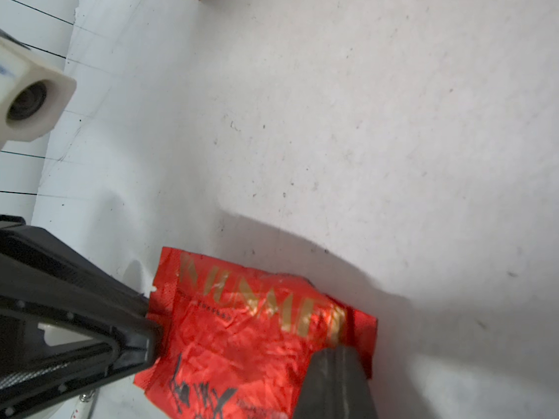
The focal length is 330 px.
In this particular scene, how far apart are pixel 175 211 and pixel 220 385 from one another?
107 millimetres

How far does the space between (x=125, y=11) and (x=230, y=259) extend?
323 mm

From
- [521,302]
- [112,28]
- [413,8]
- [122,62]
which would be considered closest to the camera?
[521,302]

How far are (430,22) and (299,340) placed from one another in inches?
3.75

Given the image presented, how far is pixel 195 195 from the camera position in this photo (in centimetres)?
18.7

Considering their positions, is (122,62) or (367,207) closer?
(367,207)

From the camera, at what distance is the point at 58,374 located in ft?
0.494

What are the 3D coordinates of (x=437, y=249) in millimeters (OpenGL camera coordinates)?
(43, -10, -85)

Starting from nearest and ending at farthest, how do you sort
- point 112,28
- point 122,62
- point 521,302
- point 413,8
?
point 521,302, point 413,8, point 122,62, point 112,28

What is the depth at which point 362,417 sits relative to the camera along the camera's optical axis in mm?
70

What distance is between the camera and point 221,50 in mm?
185

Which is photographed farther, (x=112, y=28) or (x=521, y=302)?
(x=112, y=28)

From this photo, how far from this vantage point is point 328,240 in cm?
11.4

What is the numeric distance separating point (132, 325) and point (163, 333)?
1.3 centimetres

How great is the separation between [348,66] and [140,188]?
187 millimetres

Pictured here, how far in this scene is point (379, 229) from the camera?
9.9 cm

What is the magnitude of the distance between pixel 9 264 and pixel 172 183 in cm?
9.0

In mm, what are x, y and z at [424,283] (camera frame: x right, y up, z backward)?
(40, -19, -88)

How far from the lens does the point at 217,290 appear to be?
0.420 ft

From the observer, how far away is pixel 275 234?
135mm

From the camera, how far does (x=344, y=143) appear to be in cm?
11.0

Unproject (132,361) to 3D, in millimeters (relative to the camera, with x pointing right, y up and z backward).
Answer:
(-56, -55, -149)

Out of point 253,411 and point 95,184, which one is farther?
point 95,184
